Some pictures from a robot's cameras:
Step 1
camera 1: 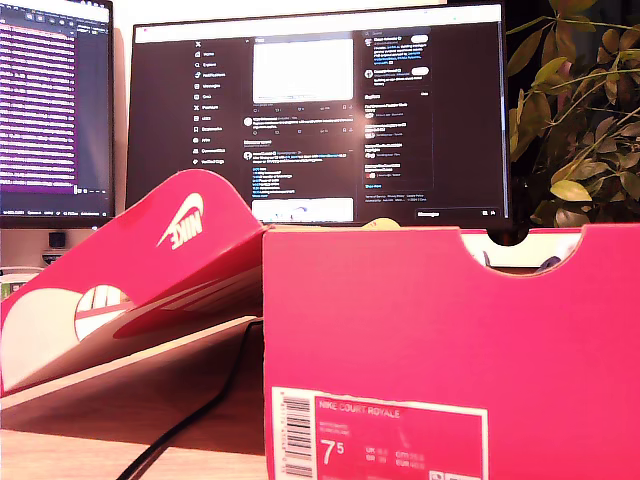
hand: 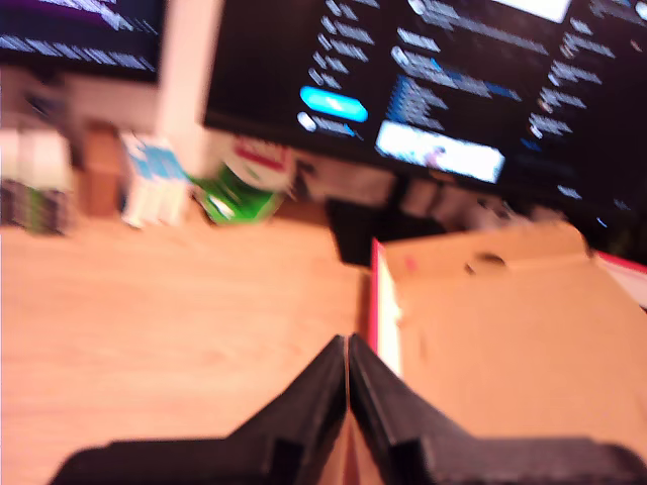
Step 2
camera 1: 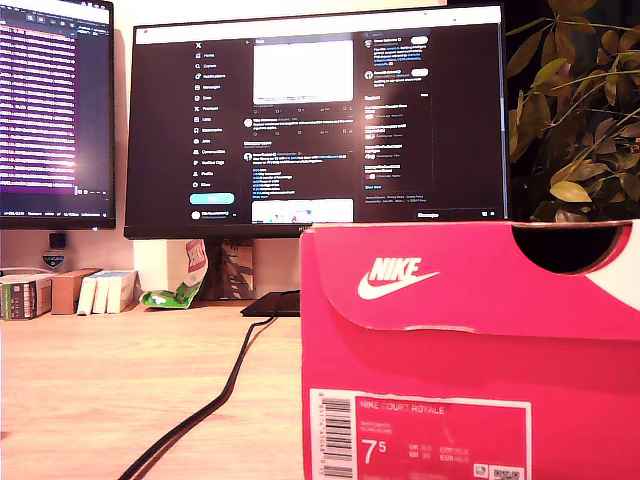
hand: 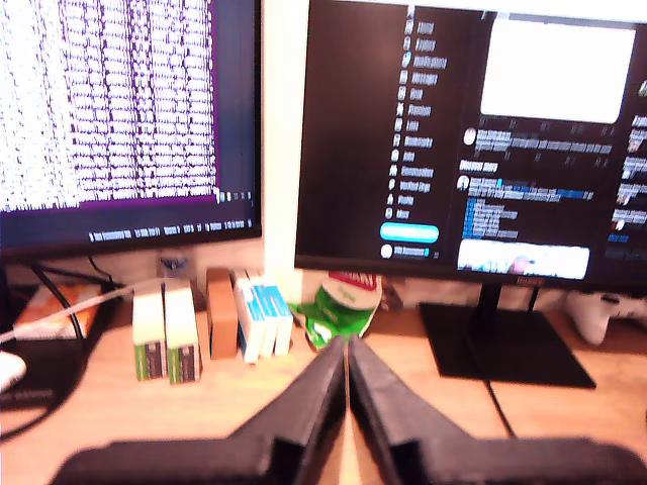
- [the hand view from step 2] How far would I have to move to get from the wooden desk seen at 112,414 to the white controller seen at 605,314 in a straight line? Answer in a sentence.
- It's about 24.6 inches.
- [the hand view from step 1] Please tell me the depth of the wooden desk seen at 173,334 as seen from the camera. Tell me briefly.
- About 13.8 inches.
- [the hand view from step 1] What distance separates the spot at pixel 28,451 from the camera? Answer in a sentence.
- I'd estimate 9.7 inches.
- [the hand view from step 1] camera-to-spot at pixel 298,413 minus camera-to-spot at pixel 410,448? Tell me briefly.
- Just about 1.1 inches.
